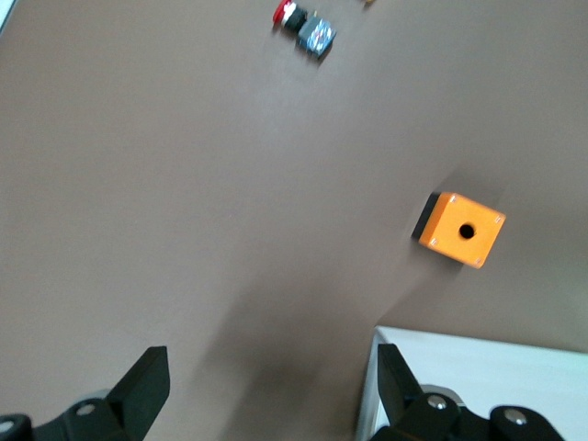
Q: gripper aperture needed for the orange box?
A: 0.098 m
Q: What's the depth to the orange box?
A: 0.456 m
